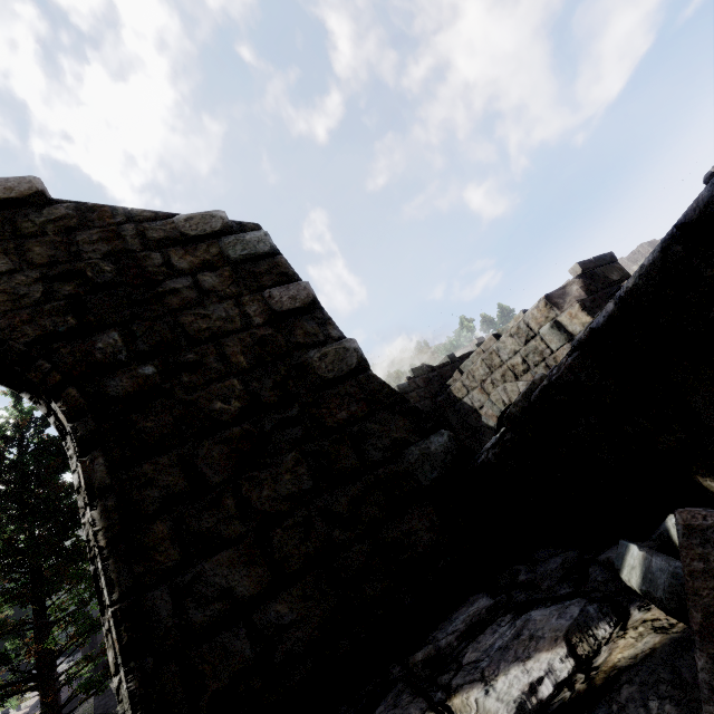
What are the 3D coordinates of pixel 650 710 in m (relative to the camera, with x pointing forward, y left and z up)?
(1.16, -0.95, -1.14)

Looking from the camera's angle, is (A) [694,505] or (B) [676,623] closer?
(B) [676,623]

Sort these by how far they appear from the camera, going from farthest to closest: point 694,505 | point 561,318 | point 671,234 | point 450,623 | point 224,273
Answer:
1. point 561,318
2. point 224,273
3. point 450,623
4. point 694,505
5. point 671,234

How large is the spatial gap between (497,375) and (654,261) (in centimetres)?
809

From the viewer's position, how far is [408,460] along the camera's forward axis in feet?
11.6

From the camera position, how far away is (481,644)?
83.6 inches

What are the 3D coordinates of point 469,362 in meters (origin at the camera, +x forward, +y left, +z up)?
(9.73, -3.05, -0.14)

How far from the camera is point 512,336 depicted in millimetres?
8172

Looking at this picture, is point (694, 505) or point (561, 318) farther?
point (561, 318)

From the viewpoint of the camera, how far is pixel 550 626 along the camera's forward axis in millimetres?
1900

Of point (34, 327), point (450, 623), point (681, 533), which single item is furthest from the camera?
point (34, 327)

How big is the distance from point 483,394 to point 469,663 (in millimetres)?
8120

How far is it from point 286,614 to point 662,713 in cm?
234

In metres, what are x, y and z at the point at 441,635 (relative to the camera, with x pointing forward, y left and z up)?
(2.54, -0.60, -1.98)

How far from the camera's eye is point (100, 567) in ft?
8.74

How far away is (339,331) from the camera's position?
4.15 m

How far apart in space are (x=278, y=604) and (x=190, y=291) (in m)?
3.15

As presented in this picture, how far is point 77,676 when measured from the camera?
14492mm

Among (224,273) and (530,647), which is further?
(224,273)

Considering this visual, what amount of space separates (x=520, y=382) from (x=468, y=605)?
20.9 feet

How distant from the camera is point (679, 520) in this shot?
108 cm

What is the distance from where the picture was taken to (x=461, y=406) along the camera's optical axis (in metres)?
10.6

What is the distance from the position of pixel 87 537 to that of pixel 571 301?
7.87 m
